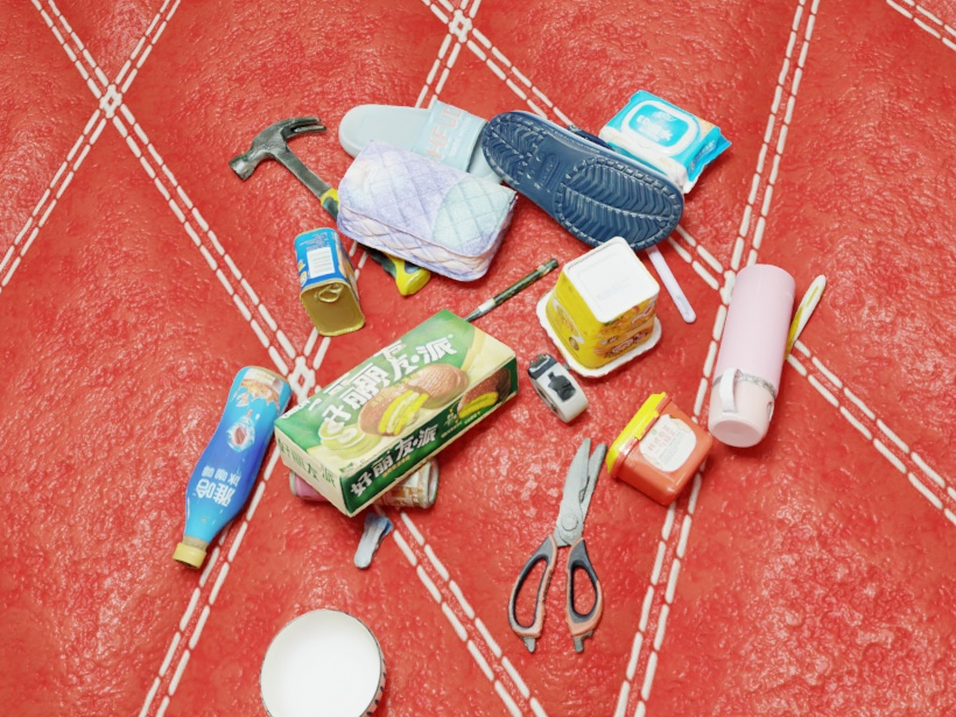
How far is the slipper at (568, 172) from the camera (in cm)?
123.8
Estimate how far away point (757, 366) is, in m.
1.061
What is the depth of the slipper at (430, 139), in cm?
133.0
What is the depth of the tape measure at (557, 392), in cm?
112.9
